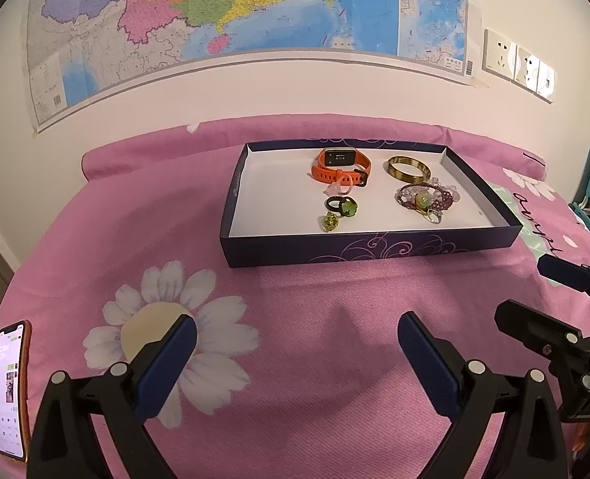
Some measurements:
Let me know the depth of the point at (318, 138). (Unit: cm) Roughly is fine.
37 centimeters.
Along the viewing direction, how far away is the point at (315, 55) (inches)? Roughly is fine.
12 inches.
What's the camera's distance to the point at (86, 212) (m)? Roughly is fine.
0.27 meters.
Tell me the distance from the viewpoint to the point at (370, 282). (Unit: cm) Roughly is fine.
18 centimeters.
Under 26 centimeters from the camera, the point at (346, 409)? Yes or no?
Yes.
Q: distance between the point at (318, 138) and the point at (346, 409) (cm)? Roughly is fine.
36 centimeters.
